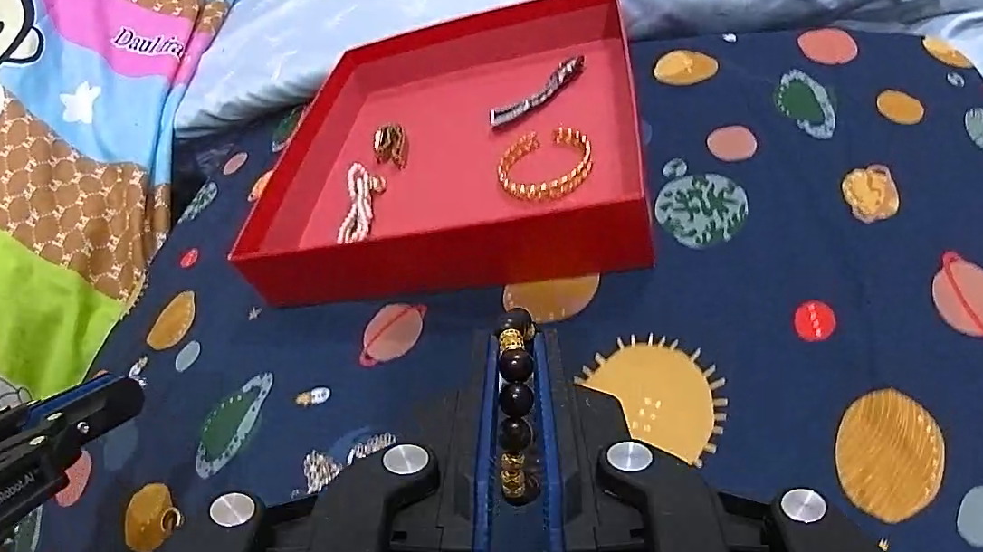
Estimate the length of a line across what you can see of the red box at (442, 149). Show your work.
True size ≈ 25.0 cm
Endpoints: (272, 172), (639, 124)
Size in pixels = √((639 − 272)² + (172 − 124)²) = 370 px
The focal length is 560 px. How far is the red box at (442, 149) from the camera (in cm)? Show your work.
Depth = focal length × true size ÷ size in pixels = 560 × 25.0 ÷ 370 = 37.8 cm
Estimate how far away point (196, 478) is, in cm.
25.8
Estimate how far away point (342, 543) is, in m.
0.061
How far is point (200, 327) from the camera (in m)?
0.347
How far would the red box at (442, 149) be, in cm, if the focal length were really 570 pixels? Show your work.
Depth = focal length × true size ÷ size in pixels = 570 × 25.0 ÷ 370 = 38.5 cm
